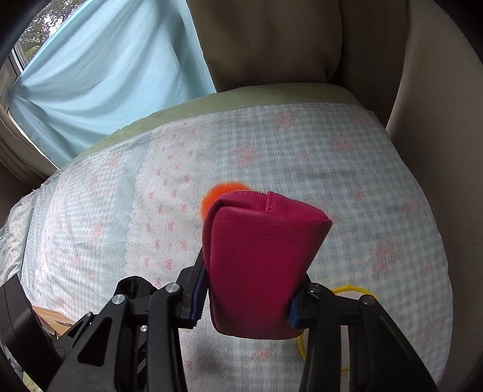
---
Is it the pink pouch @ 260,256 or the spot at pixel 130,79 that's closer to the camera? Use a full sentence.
The nearer to the camera, of the pink pouch @ 260,256 and the spot at pixel 130,79, is the pink pouch @ 260,256.
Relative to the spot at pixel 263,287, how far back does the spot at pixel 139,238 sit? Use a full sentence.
Taking the spot at pixel 263,287 as the reference, the spot at pixel 139,238 is farther away by 7.6 inches.
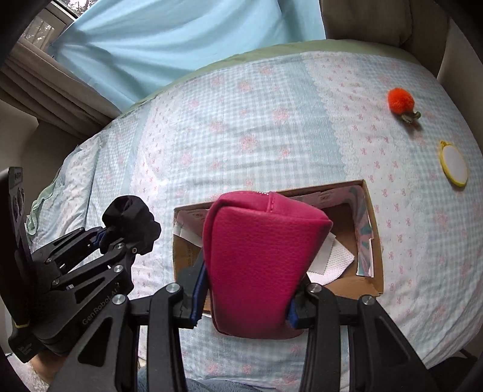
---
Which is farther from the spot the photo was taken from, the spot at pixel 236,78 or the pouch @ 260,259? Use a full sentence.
Of the spot at pixel 236,78 and the pouch @ 260,259, the one sitting further away is the spot at pixel 236,78.
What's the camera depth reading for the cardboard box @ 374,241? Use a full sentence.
Looking through the camera, the cardboard box @ 374,241 is about 7.8 inches away.
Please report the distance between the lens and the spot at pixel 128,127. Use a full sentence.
The estimated depth of the spot at pixel 128,127 from the camera is 25.1 inches.
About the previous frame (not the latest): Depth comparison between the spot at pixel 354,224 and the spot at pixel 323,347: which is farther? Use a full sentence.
Of the spot at pixel 354,224 and the spot at pixel 323,347, the one sitting further away is the spot at pixel 354,224.
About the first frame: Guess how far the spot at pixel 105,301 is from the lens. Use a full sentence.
The spot at pixel 105,301 is at a depth of 9.3 inches.
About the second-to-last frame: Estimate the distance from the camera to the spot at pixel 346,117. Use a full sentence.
The spot at pixel 346,117 has a depth from the camera of 11.7 inches.
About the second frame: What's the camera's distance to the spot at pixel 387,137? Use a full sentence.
The depth at the spot at pixel 387,137 is 11.3 inches.
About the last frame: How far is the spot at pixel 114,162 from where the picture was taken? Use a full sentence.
The spot at pixel 114,162 has a depth from the camera of 24.0 inches.
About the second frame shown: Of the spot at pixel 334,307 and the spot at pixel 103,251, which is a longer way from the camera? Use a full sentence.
Given the spot at pixel 334,307 and the spot at pixel 103,251, the farther one from the lens is the spot at pixel 103,251.
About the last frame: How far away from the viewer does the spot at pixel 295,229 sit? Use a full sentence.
The spot at pixel 295,229 lies at roughly 2.8 inches from the camera.
